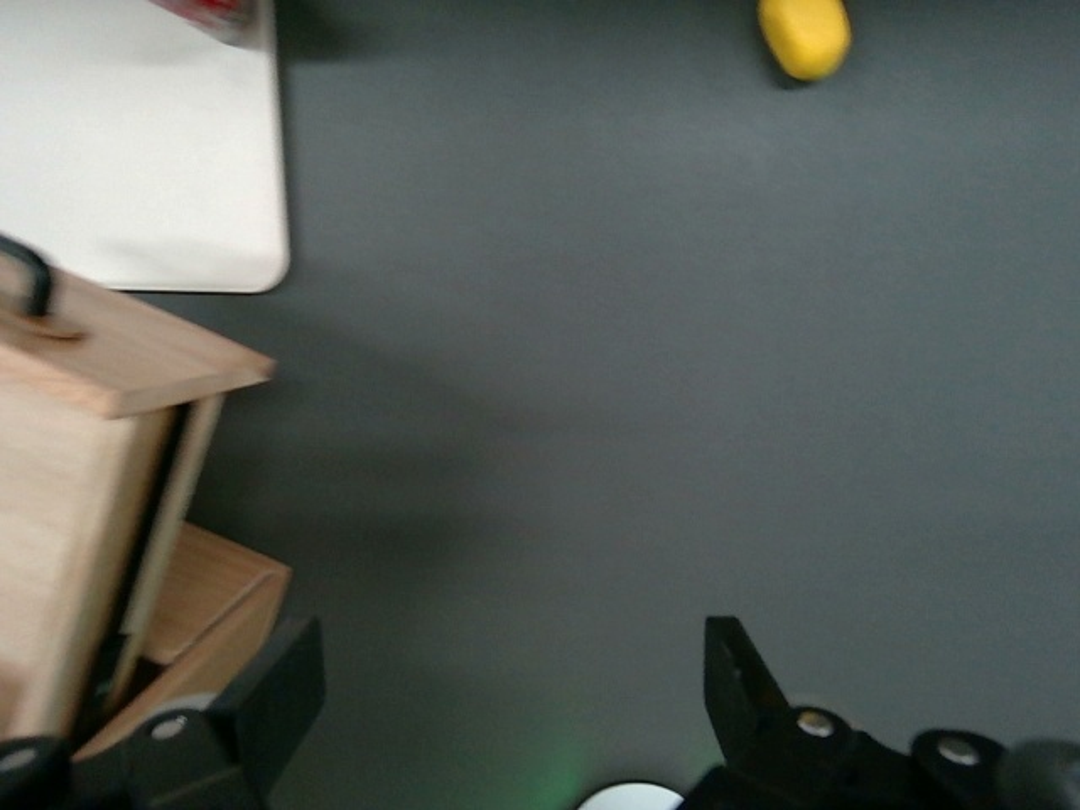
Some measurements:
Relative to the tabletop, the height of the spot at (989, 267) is 0 mm.
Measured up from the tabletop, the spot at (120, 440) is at 279 mm.
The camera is 583 mm above the tabletop.
